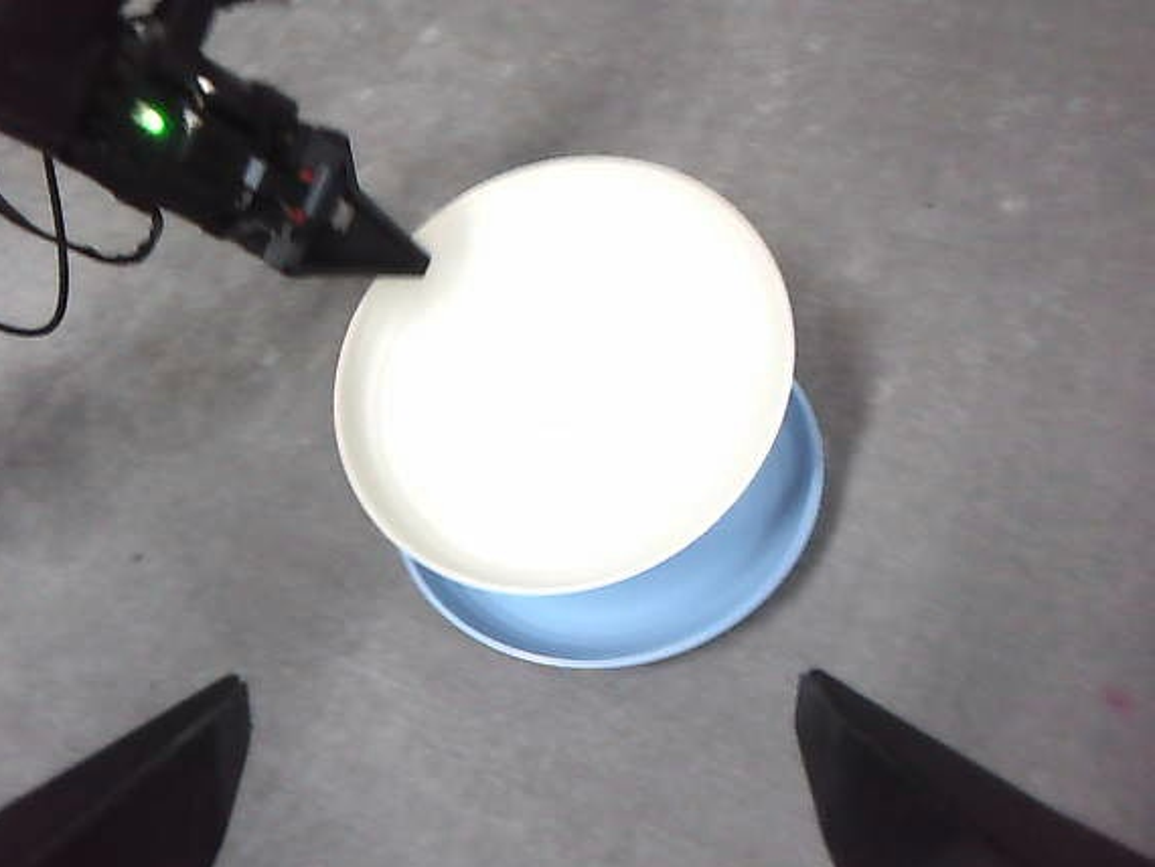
**Question:** To get to the blue plate at pixel column 750, row 558 in this view, which way must the white plate at pixel column 566, row 373 slide, left or right?
**Answer:** right

**Question:** Is the white plate at pixel column 566, row 373 small enough across to fit between gripper fingers set to 10 cm? Reply YES or NO.
**Answer:** NO.

